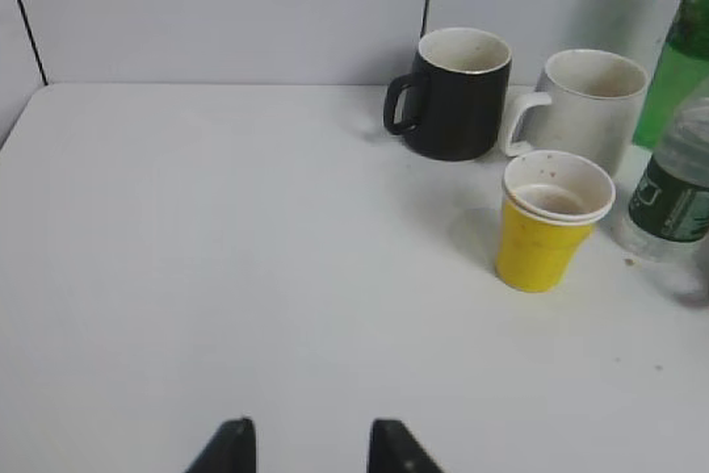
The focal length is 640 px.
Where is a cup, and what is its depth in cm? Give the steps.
Location: (454, 86)
Edges: (433, 156), (459, 28)
Apparent size = sqrt((459 - 433)**2 + (156 - 28)**2) = 131 px
Real size ~ 11.8 cm
Depth = focal length * real size / apparent size = 640 * 11.8 / 131 = 57.6 cm
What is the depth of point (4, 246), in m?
0.513
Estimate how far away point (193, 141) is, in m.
0.613
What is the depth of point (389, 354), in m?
0.441
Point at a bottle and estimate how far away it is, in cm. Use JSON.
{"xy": [687, 58], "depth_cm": 53.8}
